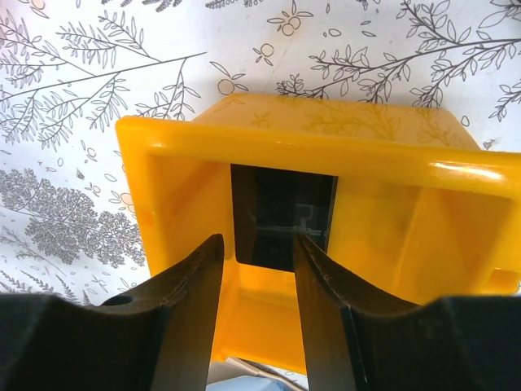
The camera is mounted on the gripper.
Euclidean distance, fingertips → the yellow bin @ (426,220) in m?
0.080
